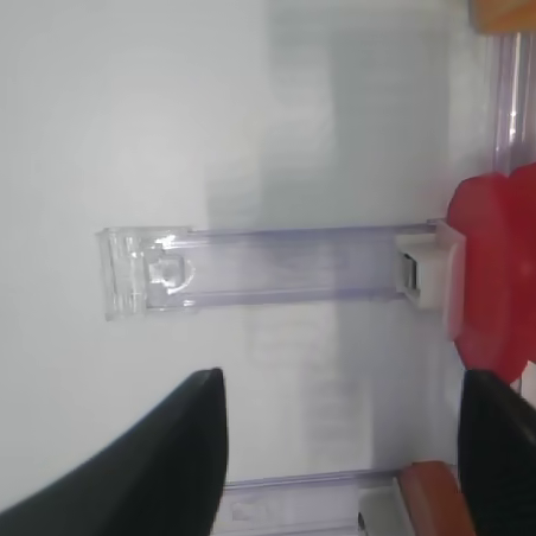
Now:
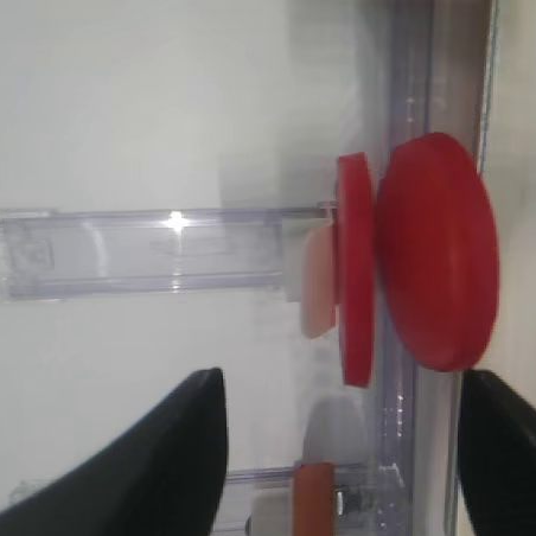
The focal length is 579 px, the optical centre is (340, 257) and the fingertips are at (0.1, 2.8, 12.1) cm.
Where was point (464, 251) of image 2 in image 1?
out of view
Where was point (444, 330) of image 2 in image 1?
out of view
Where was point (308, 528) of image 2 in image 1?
[447, 517]
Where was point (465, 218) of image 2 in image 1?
out of view
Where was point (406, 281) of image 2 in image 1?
out of view
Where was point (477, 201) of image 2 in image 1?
out of view
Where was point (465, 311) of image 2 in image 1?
out of view
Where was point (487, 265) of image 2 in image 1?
out of view
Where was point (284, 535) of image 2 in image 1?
[400, 529]
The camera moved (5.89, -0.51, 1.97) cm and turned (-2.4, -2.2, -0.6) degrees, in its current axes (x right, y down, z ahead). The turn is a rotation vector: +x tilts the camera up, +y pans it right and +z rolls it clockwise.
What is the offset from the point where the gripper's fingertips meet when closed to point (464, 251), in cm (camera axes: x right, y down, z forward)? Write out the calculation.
In image 1: out of view, so can't triangulate
Depth by eye ≈ 16.6 cm
Right of the camera = (x − centre x) × depth ÷ focal length = (464 − 340) × 16.6 ÷ 579 = 3.6 cm
Down from the camera = (y − centre y) × depth ÷ focal length = (251 − 257) × 16.6 ÷ 579 = -0.2 cm
Offset = (right, down, depth) − fingertips = (3.6, -0.2, 16.6) − (0.1, 2.8, 12.1) = (3.5, -3.0, 4.5) cm
Is that point where the fingertips would close? no
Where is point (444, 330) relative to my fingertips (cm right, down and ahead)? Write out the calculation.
In image 1: out of view, so can't triangulate
Depth by eye ≈ 18.0 cm
Right of the camera = (x − centre x) × depth ÷ focal length = (444 − 340) × 18.0 ÷ 579 = 3.2 cm
Down from the camera = (y − centre y) × depth ÷ focal length = (330 − 257) × 18.0 ÷ 579 = 2.3 cm
Offset = (right, down, depth) − fingertips = (3.2, 2.3, 18.0) − (0.1, 2.8, 12.1) = (3.1, -0.5, 5.9) cm
Is that point where the fingertips would close? no
